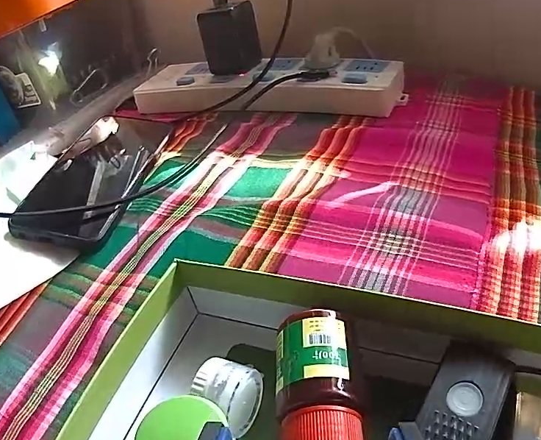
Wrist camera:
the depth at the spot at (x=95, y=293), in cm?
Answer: 24.6 cm
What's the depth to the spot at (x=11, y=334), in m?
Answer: 0.236 m
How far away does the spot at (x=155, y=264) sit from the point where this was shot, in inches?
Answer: 9.6 in
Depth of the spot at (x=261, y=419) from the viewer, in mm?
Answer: 165 mm
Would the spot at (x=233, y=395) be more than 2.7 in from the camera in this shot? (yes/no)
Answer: Yes
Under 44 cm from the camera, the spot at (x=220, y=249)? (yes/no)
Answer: Yes
